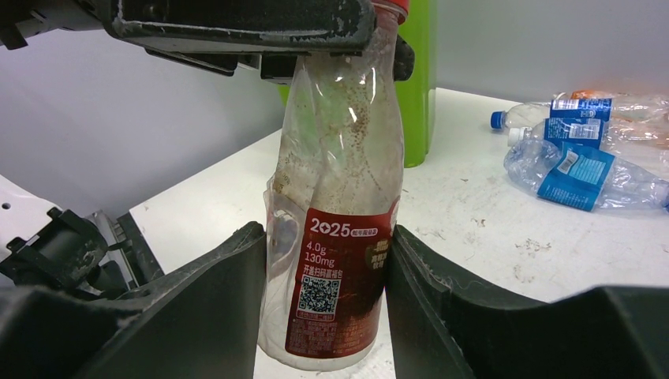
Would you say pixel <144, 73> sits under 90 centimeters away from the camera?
Yes.

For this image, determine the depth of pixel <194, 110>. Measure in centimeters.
The camera is 71.2 centimeters from pixel <194, 110>.

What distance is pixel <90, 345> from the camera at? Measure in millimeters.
About 44 millimeters.

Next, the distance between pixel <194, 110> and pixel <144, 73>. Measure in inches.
Around 4.5 inches, point to point.

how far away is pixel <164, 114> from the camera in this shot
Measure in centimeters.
67.7 centimeters, roughly.

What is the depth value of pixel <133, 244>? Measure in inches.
That's 22.4 inches.

